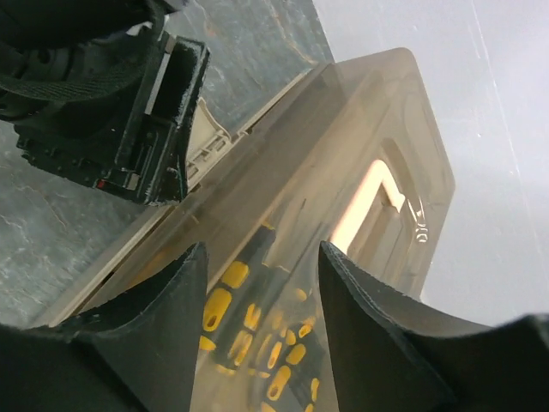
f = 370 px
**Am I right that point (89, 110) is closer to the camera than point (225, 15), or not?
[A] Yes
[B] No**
A

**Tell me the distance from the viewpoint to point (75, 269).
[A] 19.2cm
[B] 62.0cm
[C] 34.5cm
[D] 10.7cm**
C

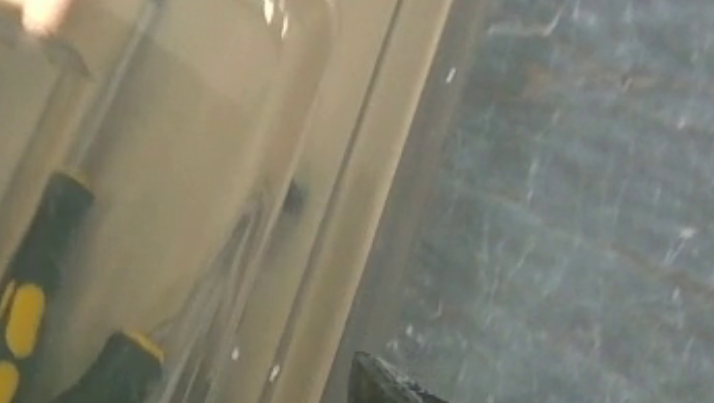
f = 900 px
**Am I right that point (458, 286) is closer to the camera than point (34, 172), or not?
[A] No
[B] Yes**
A

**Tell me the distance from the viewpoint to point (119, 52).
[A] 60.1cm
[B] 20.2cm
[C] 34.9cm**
B

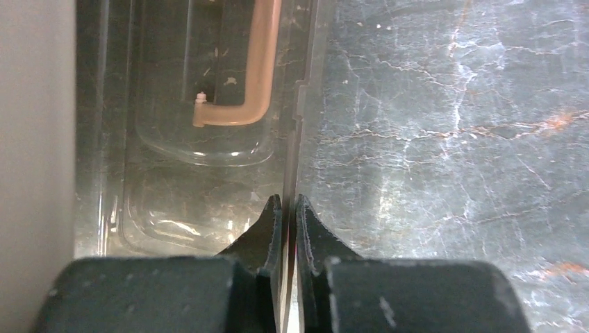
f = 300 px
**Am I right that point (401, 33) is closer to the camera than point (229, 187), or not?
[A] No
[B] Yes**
B

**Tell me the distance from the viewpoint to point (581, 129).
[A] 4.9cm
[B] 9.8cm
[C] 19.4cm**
C

